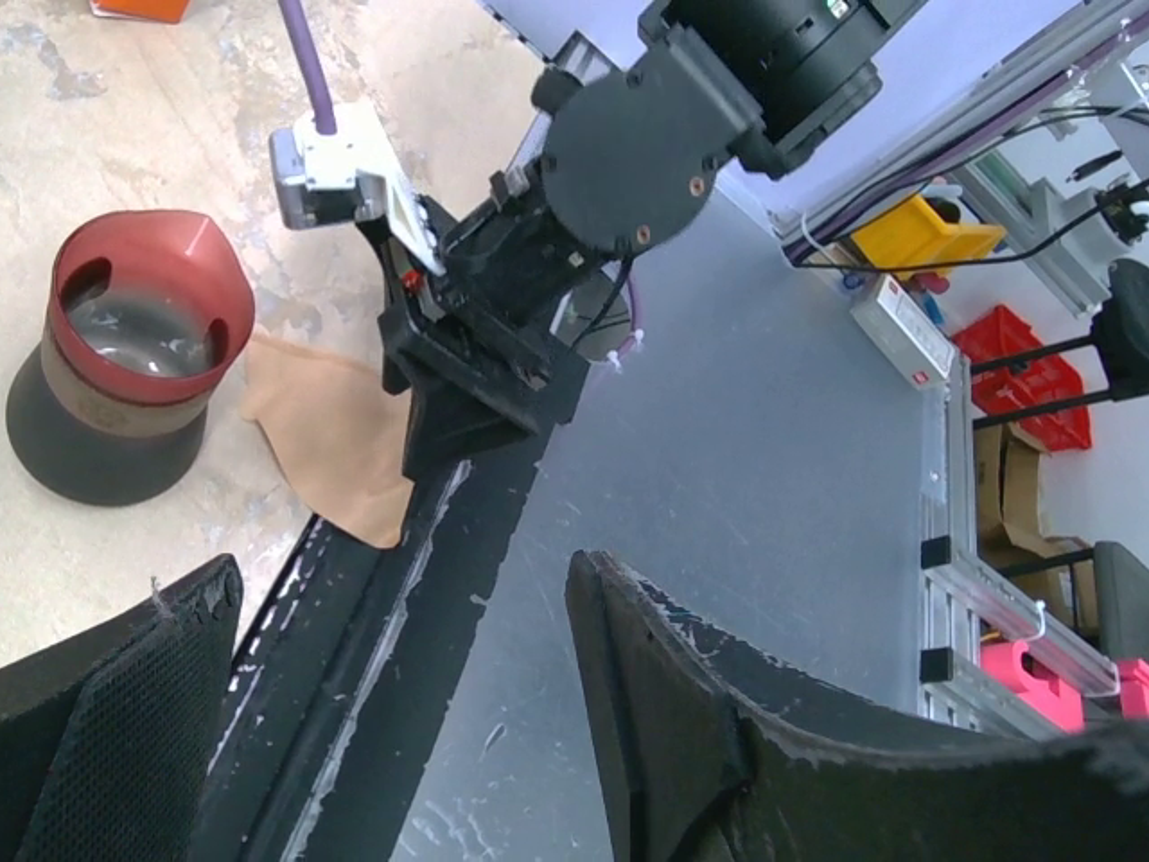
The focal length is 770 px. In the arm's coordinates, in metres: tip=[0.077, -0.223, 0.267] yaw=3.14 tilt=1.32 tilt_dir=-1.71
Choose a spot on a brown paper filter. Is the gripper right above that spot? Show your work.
Brown paper filter: pixel (318, 404)
Where the gripper would land: (165, 709)
Gap right in the image: about 0.059 m
Gap up in the image: about 0.173 m
Image right, in the arm's axes = (cos(yaw), sin(yaw)) = (cos(3.14), sin(3.14)) = (-1.000, 0.002)
Image up, in the arm's axes = (-sin(yaw), cos(yaw)) = (-0.002, -1.000)
Move = gap right * image right + gap up * image up = 0.059 * (-1.000, 0.002) + 0.173 * (-0.002, -1.000) = (-0.059, -0.173) m
New position = tip + move = (0.077, -0.223) + (-0.059, -0.173) = (0.018, -0.396) m
Distance to move = sqrt((-0.059)^2 + (-0.173)^2) = 0.183 m
Lined up (within 0.02 m)? 0.183 >= 0.02, so no
